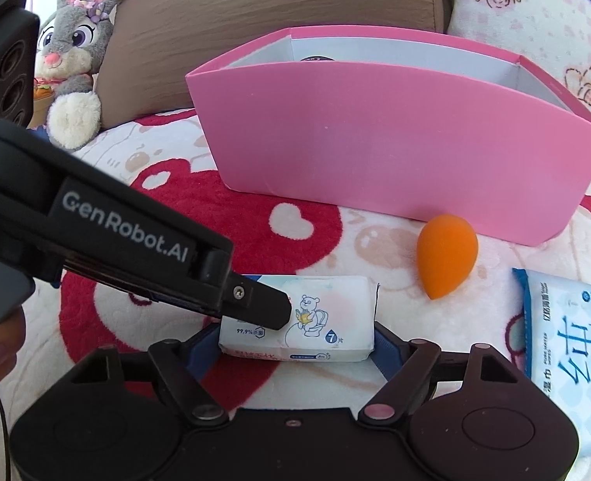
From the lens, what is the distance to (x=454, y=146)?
0.145 metres

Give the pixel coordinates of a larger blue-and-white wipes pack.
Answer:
[564,343]

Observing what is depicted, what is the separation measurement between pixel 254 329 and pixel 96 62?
0.645m

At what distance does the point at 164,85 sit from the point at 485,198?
0.462 meters

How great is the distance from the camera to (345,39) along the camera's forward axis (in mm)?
278

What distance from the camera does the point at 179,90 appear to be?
1.281 feet

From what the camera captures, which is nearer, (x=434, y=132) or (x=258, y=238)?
(x=434, y=132)

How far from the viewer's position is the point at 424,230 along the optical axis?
0.165 meters

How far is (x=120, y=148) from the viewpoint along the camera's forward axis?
36.7 cm

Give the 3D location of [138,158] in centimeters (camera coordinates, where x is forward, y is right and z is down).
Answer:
(33.0, -20.3, -11.1)

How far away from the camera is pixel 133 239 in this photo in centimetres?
5.8

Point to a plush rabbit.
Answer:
(74,58)

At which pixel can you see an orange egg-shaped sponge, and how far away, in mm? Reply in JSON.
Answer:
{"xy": [447, 258], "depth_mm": 148}

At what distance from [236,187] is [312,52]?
0.685 ft

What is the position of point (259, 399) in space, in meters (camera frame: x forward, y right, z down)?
(0.129, -0.018, 0.079)

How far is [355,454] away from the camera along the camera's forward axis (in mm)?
42

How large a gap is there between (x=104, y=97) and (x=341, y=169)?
0.499 metres

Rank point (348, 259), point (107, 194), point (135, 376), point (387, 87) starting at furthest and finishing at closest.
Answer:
point (348, 259) > point (387, 87) > point (135, 376) > point (107, 194)

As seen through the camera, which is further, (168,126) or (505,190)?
(168,126)

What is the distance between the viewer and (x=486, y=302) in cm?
14.9

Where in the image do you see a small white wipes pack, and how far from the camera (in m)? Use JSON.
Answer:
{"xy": [315, 308], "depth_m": 0.130}

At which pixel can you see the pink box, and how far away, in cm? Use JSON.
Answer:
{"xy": [373, 148], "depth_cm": 16.9}
